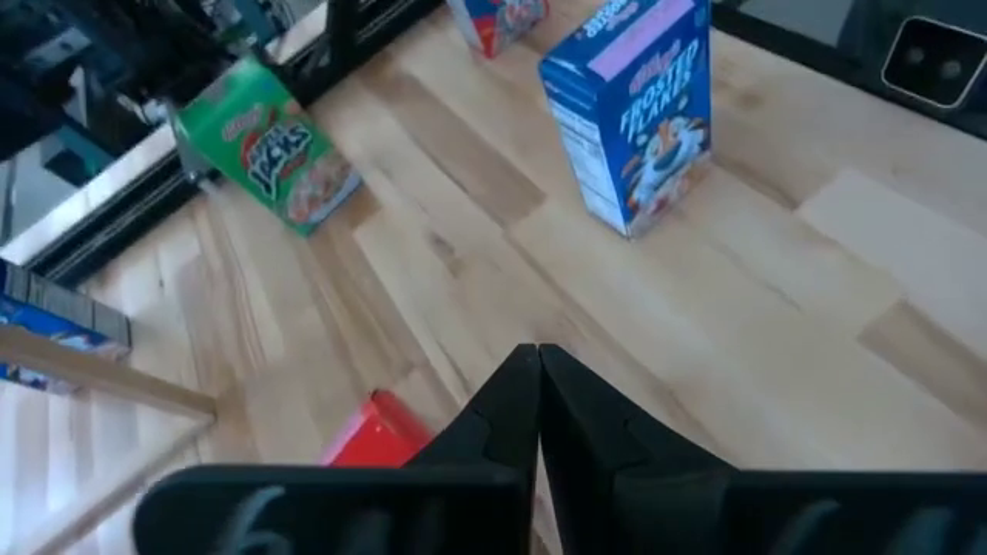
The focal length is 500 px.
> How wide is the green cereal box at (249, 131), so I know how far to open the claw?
I'd estimate 7.1 centimeters.
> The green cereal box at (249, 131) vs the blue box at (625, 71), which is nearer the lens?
The blue box is nearer.
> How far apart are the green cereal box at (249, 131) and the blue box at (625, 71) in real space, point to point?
About 26.9 centimeters apart.
